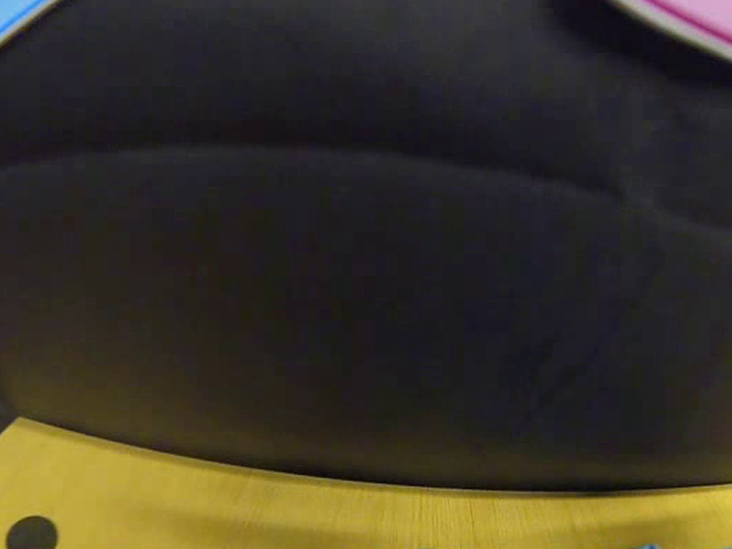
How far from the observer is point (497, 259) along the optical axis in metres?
0.150

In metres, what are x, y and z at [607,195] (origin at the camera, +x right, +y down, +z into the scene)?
(0.075, -0.032, 0.130)

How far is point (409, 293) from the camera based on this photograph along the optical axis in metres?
0.163

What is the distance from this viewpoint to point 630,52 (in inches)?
4.03

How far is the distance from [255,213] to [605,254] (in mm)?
121

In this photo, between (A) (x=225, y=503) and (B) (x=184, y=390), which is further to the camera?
(A) (x=225, y=503)

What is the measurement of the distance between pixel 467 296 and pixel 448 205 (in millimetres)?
41

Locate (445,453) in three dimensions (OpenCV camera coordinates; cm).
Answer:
(4.1, 11.1, 22.6)

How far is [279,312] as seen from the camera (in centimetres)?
17.6

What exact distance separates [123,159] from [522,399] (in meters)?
0.204

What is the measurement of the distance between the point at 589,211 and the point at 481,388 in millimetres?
102

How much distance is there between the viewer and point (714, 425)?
0.186 meters

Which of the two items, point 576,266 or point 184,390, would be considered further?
point 184,390

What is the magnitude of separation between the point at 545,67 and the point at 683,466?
0.919ft

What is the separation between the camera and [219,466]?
11.61 inches

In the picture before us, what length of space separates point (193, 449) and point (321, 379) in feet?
0.444

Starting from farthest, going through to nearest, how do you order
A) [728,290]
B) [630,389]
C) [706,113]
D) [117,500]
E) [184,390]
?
[117,500] → [184,390] → [630,389] → [728,290] → [706,113]

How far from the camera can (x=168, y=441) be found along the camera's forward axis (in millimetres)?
260

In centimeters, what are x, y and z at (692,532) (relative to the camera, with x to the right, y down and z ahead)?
(22.3, 20.0, 20.3)

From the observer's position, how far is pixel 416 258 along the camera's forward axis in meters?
0.154

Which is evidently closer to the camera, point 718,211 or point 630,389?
point 718,211

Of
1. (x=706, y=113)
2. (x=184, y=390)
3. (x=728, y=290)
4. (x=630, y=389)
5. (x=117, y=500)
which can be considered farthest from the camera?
(x=117, y=500)

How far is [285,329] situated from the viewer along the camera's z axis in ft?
0.593
